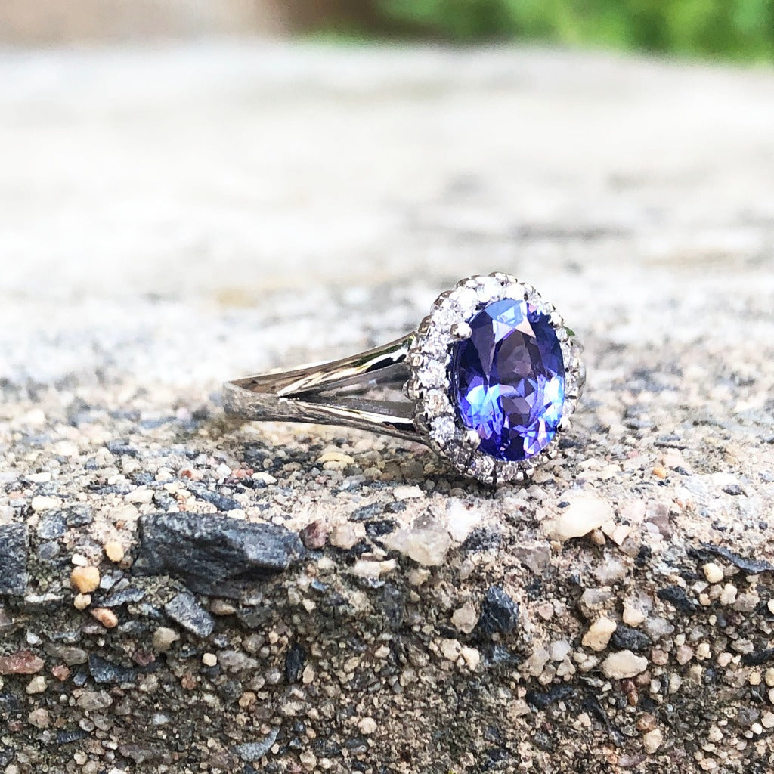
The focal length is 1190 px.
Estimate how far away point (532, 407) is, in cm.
7.0
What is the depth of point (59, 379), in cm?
8.6
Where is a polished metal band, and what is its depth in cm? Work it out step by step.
Position in the image: (332, 392)
Endpoints: (223, 398), (402, 388)
Apparent size = √((402 - 223)² + (398 - 388)²) = 179 px
True size ≈ 1.1 cm
Depth = focal length × true size / apparent size = 1190 × 1.1 / 179 = 7.3 cm
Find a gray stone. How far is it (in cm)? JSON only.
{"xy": [215, 550], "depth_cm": 6.4}
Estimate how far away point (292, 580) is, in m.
0.065
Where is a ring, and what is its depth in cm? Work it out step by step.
Position in the image: (447, 383)
Endpoints: (224, 405), (583, 367)
Apparent size = √((583 - 224)² + (405 - 367)²) = 361 px
True size ≈ 2.1 cm
Depth = focal length × true size / apparent size = 1190 × 2.1 / 361 = 6.9 cm
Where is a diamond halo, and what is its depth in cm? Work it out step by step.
Position in the image: (441, 381)
Endpoints: (475, 477), (482, 277)
Apparent size = √((482 - 475)² + (477 - 277)²) = 200 px
True size ≈ 1.2 cm
Depth = focal length × true size / apparent size = 1190 × 1.2 / 200 = 7.1 cm
